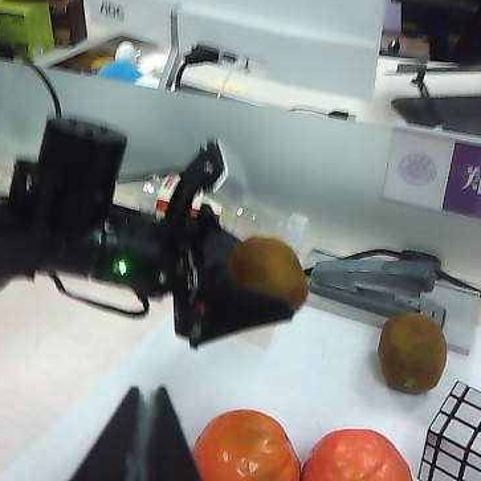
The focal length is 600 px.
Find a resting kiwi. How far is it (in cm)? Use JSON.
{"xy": [414, 351], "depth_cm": 51.2}
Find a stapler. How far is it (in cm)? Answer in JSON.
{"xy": [387, 289], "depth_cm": 60.5}
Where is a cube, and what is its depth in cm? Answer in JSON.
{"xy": [476, 431], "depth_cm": 43.0}
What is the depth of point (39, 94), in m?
0.833
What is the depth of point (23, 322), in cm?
61.7
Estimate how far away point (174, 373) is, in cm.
55.6
